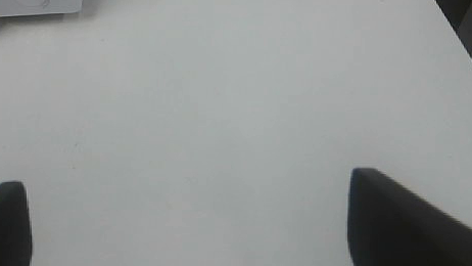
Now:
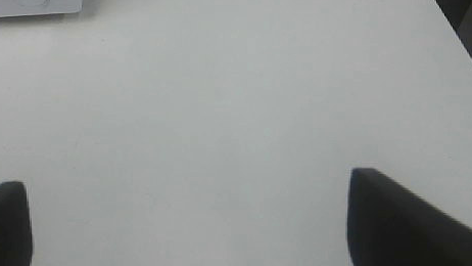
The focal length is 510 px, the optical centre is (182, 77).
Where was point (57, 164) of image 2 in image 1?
[57, 164]
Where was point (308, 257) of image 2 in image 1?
[308, 257]
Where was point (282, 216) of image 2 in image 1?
[282, 216]
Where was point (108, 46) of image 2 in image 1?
[108, 46]
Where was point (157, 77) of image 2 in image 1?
[157, 77]
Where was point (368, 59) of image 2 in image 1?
[368, 60]
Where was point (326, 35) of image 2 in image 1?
[326, 35]
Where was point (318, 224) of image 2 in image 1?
[318, 224]
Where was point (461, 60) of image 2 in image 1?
[461, 61]
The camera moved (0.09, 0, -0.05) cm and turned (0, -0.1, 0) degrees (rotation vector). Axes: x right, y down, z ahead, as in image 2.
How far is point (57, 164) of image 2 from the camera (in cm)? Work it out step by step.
Same point in image 1: (57, 164)
Lens distortion: small
With the camera's turn undone = (57, 164) rotated by (0, 0.1, 0) degrees = (58, 164)
Disparity in x = 58 - 57 = 1 px, too small to triangulate
Depth by eye ≈ 41.7 cm
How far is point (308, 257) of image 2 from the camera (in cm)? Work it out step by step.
Same point in image 1: (308, 257)
Lens distortion: small
With the camera's turn undone = (308, 257) rotated by (0, 0.1, 0) degrees = (309, 257)
Disparity in x = 309 - 308 = 1 px, too small to triangulate
Depth by eye ≈ 36.2 cm
